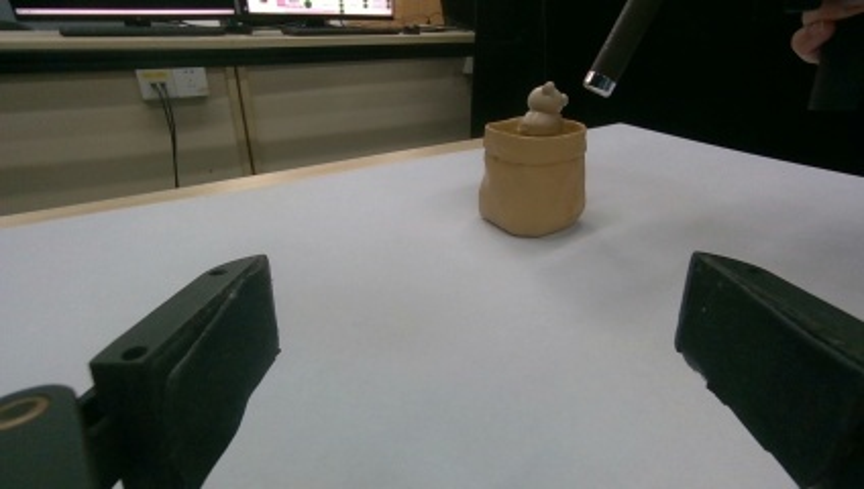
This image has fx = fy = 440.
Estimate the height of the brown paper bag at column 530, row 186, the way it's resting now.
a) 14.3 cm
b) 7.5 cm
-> b) 7.5 cm
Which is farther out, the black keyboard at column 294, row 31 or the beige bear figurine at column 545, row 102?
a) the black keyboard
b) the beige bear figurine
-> a) the black keyboard
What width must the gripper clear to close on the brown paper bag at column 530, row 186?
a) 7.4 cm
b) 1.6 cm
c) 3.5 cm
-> a) 7.4 cm
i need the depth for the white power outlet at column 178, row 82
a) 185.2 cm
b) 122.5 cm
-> b) 122.5 cm
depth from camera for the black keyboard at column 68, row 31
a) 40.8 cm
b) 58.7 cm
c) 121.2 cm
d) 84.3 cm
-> c) 121.2 cm
